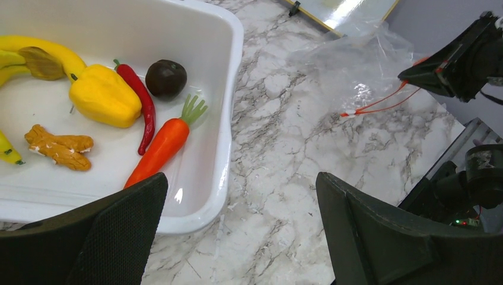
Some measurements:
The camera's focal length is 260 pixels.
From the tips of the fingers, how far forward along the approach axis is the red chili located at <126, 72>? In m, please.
Ignoring sideways offset, the red chili located at <126, 72> is ahead of the fingertips along the gripper's axis by 0.273 meters.
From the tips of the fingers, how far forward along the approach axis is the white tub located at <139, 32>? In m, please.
Ignoring sideways offset, the white tub located at <139, 32> is ahead of the fingertips along the gripper's axis by 0.301 meters.
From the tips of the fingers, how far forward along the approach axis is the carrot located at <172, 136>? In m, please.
Ignoring sideways offset, the carrot located at <172, 136> is ahead of the fingertips along the gripper's axis by 0.168 meters.
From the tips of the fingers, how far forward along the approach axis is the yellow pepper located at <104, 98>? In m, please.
Ignoring sideways offset, the yellow pepper located at <104, 98> is ahead of the fingertips along the gripper's axis by 0.192 meters.
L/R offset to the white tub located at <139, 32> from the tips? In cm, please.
To line the gripper up with the white tub located at <139, 32>, it needs to move 16.5 centimeters left.
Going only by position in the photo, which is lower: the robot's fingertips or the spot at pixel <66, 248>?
The spot at pixel <66, 248> is lower in the photo.
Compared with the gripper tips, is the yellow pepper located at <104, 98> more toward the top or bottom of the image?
The yellow pepper located at <104, 98> is closer to the top edge than the gripper tips.
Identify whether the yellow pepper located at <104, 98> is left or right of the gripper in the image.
The lateral correction needed for the yellow pepper located at <104, 98> is to the left.
